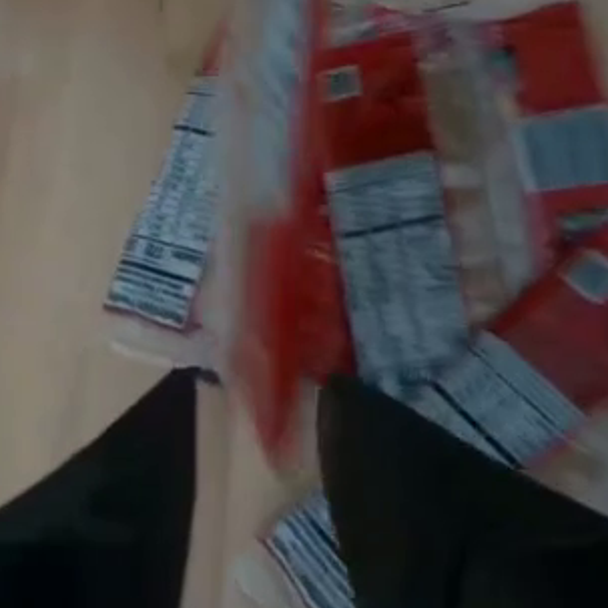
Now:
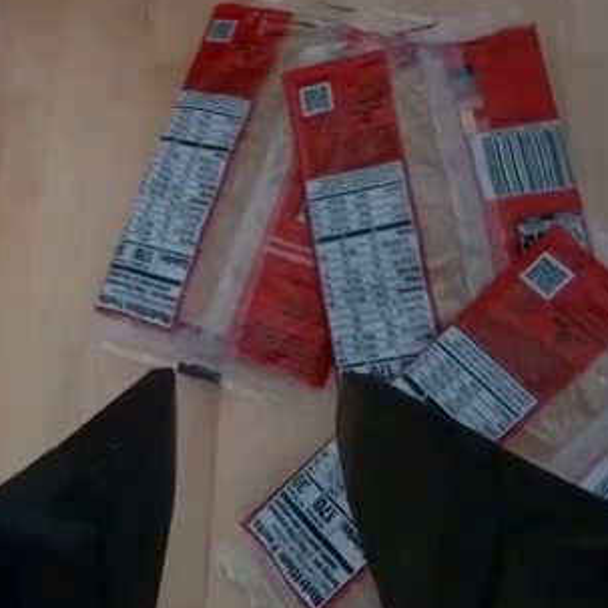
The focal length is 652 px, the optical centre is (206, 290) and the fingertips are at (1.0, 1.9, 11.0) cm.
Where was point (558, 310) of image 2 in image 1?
out of view
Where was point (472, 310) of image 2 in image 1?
[511, 313]
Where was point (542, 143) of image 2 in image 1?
[590, 130]
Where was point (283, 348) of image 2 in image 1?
[302, 350]
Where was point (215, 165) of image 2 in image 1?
[232, 155]
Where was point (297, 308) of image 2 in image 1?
[317, 307]
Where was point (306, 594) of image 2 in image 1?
out of view
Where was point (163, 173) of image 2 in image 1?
[177, 164]
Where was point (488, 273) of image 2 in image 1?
[528, 273]
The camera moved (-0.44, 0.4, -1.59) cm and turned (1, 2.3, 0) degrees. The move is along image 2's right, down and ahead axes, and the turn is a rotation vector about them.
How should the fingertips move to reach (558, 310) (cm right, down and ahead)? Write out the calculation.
Match in image 1: out of view, so can't triangulate
Estimated depth ≈ 22.2 cm
Right of the camera = (x - centre x) * depth / focal length = (558 - 206) * 22.2 / 652 = 12.0 cm
Down from the camera = (y - centre y) * depth / focal length = (310 - 290) * 22.2 / 652 = 0.7 cm
From the fingertips = (right, down, depth) - fingertips = (12.0, 0.7, 22.2) - (1.0, 1.9, 11.0) = (11.0, -1.2, 11.2) cm
Would the fingertips close on that exact spot? no
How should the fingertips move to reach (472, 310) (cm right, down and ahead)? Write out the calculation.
Match in image 1: (511, 313)
Lens distortion: small
Corrected for the turn = (511, 313) rotated by (-1, -2.3, 0) degrees = (480, 324)
Parallax in y = 324 - 310 = 14 px
Pixels from centre = 324 - 290 = 34 px
Depth = (focal length * move down - pixels from centre * move ahead) / parallax = (652 * 0.4 - 34 * (-1.59)) / 14 = (260.8 - (-54.06)) / 14 = 314.86 / 14 = 22.5 cm
Right of the camera = (x - centre x) * depth / focal length = (472 - 206) * 22.5 / 652 = 9.2 cm
Down from the camera = (y - centre y) * depth / focal length = (310 - 290) * 22.5 / 652 = 0.7 cm
From the fingertips = (right, down, depth) - fingertips = (9.2, 0.7, 22.5) - (1.0, 1.9, 11.0) = (8.2, -1.2, 11.5) cm
Would the fingertips close on that exact spot? no
